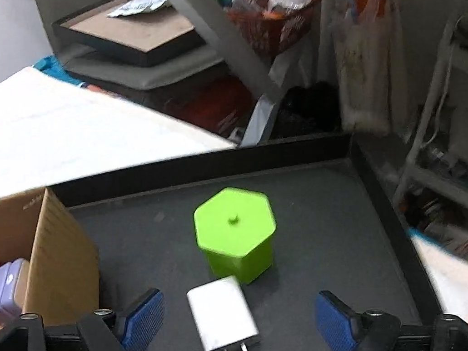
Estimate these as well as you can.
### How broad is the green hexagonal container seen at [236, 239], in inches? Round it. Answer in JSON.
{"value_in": 2}

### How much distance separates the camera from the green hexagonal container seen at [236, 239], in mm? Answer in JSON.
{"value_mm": 208}

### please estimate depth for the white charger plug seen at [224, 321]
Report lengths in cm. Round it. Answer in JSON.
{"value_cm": 20}

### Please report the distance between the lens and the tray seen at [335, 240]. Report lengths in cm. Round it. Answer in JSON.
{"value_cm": 25}

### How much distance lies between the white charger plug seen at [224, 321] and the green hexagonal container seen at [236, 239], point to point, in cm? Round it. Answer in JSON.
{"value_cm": 5}

